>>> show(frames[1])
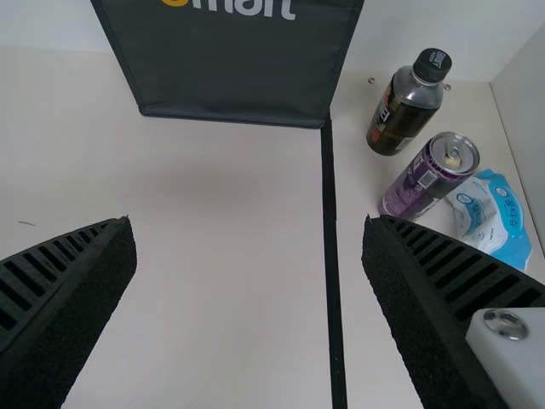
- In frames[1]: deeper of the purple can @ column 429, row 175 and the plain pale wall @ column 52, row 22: the plain pale wall
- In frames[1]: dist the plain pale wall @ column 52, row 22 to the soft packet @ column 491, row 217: 28 inches
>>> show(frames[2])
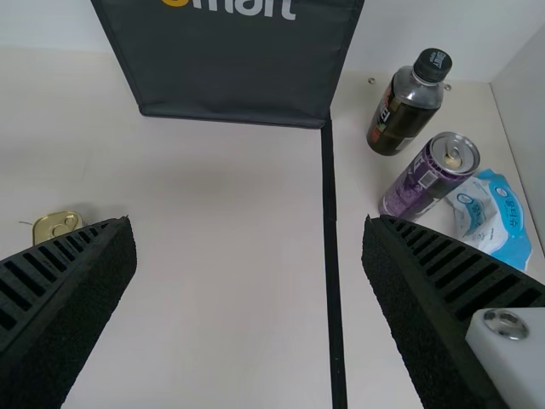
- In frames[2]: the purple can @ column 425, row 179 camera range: 15 inches
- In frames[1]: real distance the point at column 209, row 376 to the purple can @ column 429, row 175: 13 inches
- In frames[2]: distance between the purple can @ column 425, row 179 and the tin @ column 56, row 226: 17 inches
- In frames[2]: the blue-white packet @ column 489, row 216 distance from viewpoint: 17 inches
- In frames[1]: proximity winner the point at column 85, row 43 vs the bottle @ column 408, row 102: the bottle @ column 408, row 102
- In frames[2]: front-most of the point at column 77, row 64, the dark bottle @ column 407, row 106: the dark bottle @ column 407, row 106
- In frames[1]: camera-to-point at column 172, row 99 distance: 20 inches
